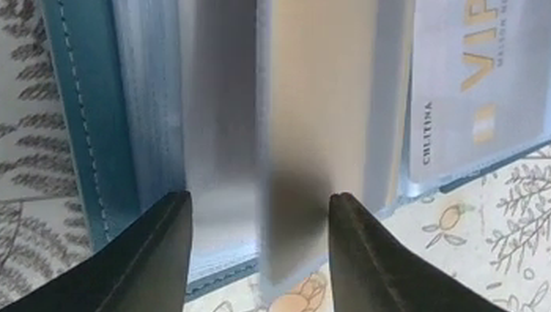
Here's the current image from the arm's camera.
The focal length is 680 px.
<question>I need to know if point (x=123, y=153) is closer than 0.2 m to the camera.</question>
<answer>yep</answer>
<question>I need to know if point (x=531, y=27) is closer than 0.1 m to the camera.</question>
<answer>nope</answer>
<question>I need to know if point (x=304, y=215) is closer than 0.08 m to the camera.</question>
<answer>nope</answer>
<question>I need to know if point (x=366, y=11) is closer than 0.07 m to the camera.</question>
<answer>nope</answer>
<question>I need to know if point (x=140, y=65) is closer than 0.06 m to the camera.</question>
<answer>nope</answer>
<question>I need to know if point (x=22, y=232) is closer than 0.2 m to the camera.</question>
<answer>yep</answer>
